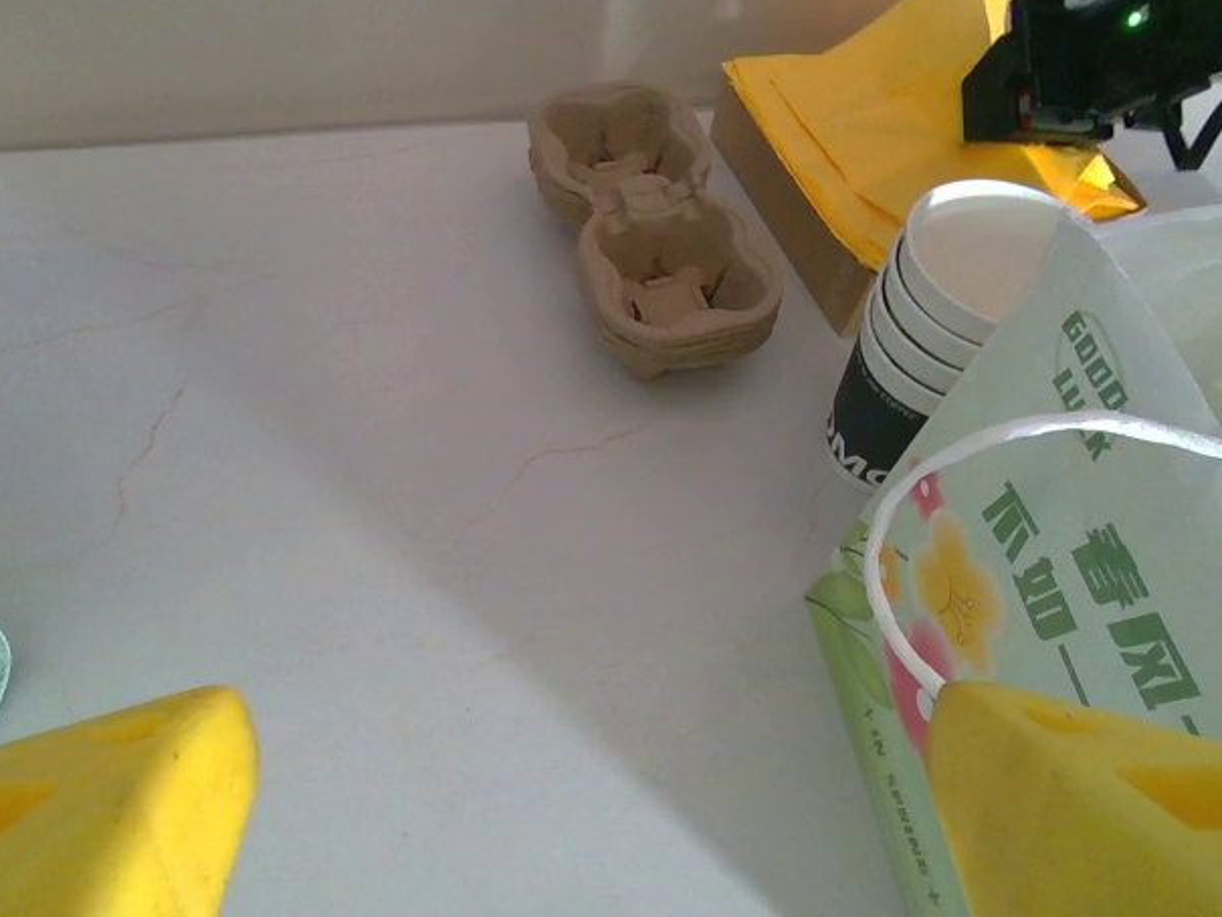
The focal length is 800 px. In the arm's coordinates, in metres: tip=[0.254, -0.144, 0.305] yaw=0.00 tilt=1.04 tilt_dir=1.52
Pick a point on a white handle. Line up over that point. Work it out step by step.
White handle: pixel (1111, 423)
Where the gripper would land: (539, 893)
Gap right in the image: about 0.103 m
Gap up in the image: about 0.062 m
Image right, in the arm's axes = (cos(yaw), sin(yaw)) = (cos(0.00), sin(0.00)) = (1.000, 0.000)
Image up, in the arm's axes = (-sin(yaw), cos(yaw)) = (0.000, 1.000)
Move = gap right * image right + gap up * image up = 0.103 * (1.000, 0.000) + 0.062 * (0.000, 1.000) = (0.103, 0.062) m
New position = tip + move = (0.254, -0.144) + (0.103, 0.062) = (0.357, -0.082) m
Distance to move = sqrt(0.103^2 + 0.062^2) = 0.120 m
Lined up before moving (within 0.02 m)? 0.120 >= 0.02, so no
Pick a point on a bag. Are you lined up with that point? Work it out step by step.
Bag: pixel (1053, 564)
Where the gripper would land: (539, 893)
Gap right in the image: about 0.132 m
Gap up in the image: about 0.064 m
Image right, in the arm's axes = (cos(yaw), sin(yaw)) = (cos(0.00), sin(0.00)) = (1.000, 0.000)
Image up, in the arm's axes = (-sin(yaw), cos(yaw)) = (0.000, 1.000)
Move = gap right * image right + gap up * image up = 0.132 * (1.000, 0.000) + 0.064 * (0.000, 1.000) = (0.132, 0.064) m
New position = tip + move = (0.254, -0.144) + (0.132, 0.064) = (0.386, -0.080) m
Distance to move = sqrt(0.132^2 + 0.064^2) = 0.147 m
Lined up (within 0.02 m)? 0.147 >= 0.02, so no
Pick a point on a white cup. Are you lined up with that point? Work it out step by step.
White cup: pixel (976, 235)
Where the gripper would land: (539, 893)
Gap right in the image: about 0.175 m
Gap up in the image: about 0.229 m
Image right, in the arm's axes = (cos(yaw), sin(yaw)) = (cos(0.00), sin(0.00)) = (1.000, 0.000)
Image up, in the arm's axes = (-sin(yaw), cos(yaw)) = (0.000, 1.000)
Move = gap right * image right + gap up * image up = 0.175 * (1.000, 0.000) + 0.229 * (0.000, 1.000) = (0.175, 0.229) m
New position = tip + move = (0.254, -0.144) + (0.175, 0.229) = (0.429, 0.085) m
Distance to move = sqrt(0.175^2 + 0.229^2) = 0.288 m
Lined up (within 0.02 m)? 0.288 >= 0.02, so no
